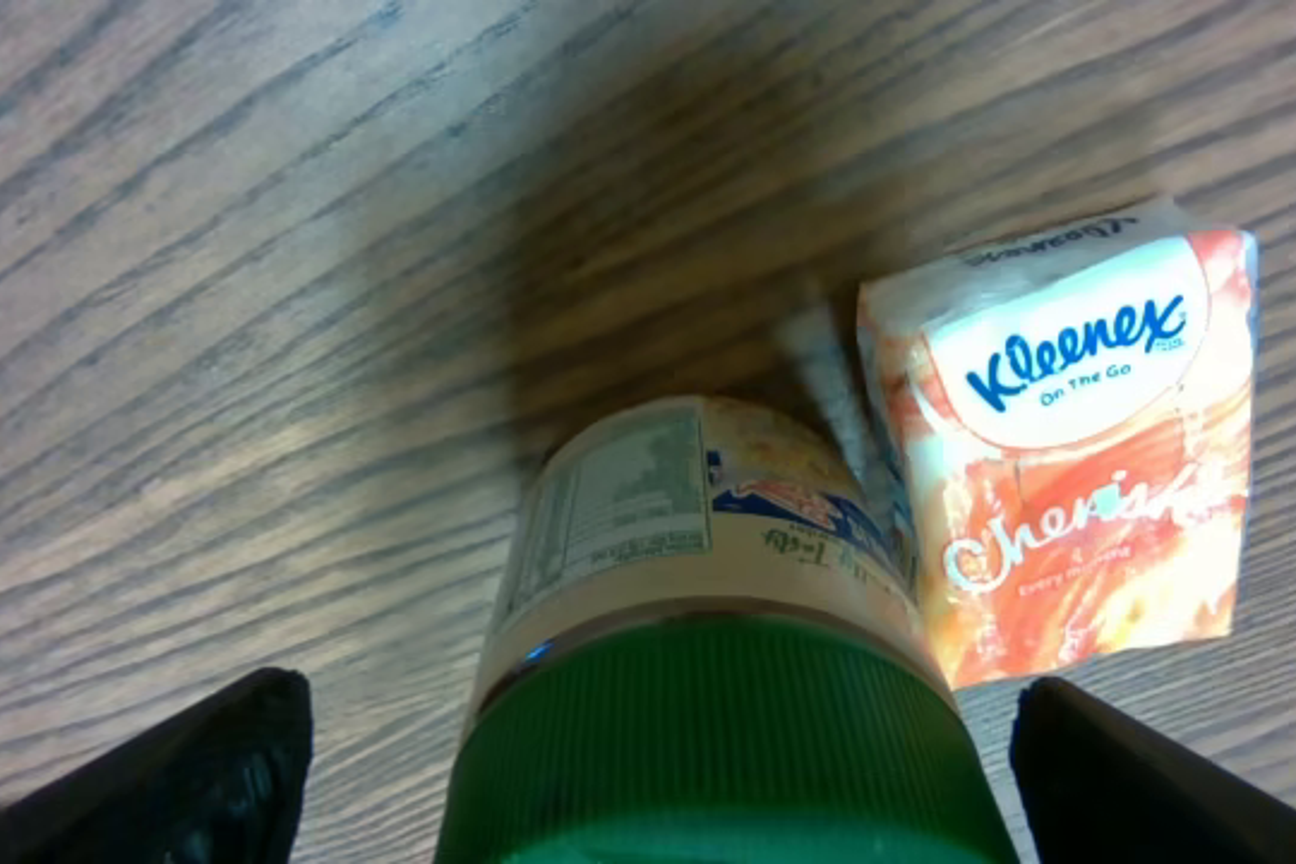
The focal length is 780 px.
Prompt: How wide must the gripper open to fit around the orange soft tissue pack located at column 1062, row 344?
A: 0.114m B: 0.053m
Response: B: 0.053m

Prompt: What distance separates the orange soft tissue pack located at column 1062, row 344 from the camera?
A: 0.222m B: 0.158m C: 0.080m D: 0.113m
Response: D: 0.113m

